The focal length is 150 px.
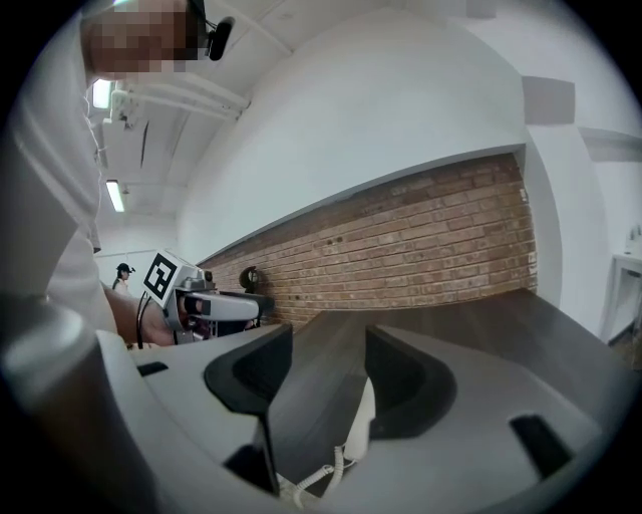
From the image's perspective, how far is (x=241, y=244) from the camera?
1496 millimetres

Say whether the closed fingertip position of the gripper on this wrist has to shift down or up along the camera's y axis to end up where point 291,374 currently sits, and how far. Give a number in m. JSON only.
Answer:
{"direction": "down", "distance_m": 0.369}

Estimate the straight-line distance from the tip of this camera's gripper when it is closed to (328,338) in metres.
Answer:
0.625

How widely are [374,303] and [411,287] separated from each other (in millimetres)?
228

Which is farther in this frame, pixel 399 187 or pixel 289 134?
pixel 289 134

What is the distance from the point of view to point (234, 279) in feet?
5.528

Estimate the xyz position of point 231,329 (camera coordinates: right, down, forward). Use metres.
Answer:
(-0.139, 0.114, 0.190)

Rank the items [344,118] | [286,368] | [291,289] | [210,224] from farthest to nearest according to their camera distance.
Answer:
[210,224] > [291,289] > [344,118] > [286,368]

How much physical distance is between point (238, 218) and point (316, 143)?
923mm

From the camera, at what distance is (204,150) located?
1.758 metres

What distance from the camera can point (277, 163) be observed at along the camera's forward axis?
0.923 metres

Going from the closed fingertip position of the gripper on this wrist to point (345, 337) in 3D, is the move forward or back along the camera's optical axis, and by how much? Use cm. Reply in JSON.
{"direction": "forward", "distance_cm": 50.3}

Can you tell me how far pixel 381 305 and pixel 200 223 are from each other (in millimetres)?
2513

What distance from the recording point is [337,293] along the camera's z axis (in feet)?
3.120

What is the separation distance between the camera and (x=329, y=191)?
754 mm

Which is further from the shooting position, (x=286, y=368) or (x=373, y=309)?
(x=373, y=309)

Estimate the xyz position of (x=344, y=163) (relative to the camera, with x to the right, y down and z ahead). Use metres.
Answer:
(0.100, -0.450, 0.691)

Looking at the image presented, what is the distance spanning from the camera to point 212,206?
5.082 ft

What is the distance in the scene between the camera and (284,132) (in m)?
0.869

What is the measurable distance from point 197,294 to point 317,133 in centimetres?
96.0

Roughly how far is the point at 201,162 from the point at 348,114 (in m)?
2.533

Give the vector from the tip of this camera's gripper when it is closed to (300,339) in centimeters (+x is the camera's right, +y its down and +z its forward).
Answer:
(-11.0, 36.7, 56.3)

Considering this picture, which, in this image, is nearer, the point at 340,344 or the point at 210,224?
the point at 340,344

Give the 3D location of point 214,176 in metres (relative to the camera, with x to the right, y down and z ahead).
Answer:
(-1.358, -0.945, 1.503)

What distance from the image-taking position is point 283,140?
87.9 cm

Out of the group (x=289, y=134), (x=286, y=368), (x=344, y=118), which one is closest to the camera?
(x=286, y=368)

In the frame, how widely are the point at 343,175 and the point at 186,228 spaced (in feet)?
11.170
